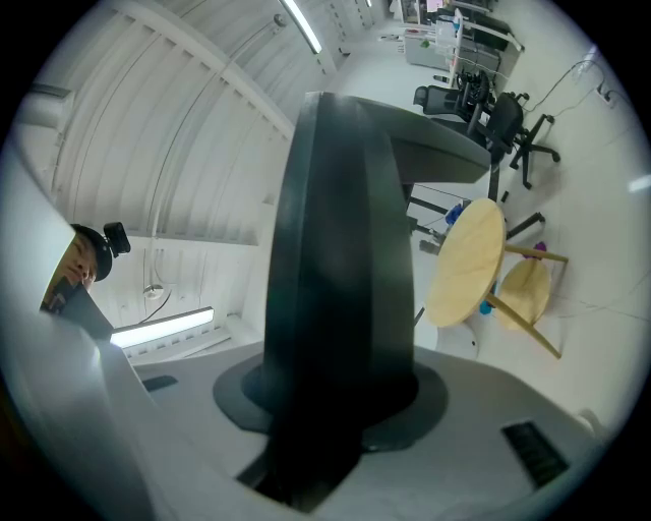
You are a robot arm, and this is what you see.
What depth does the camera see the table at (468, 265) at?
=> Roughly 0.44 meters from the viewpoint.
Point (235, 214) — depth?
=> Point (235, 214) sits about 1.68 meters away.
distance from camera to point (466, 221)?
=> It's about 0.54 meters away.
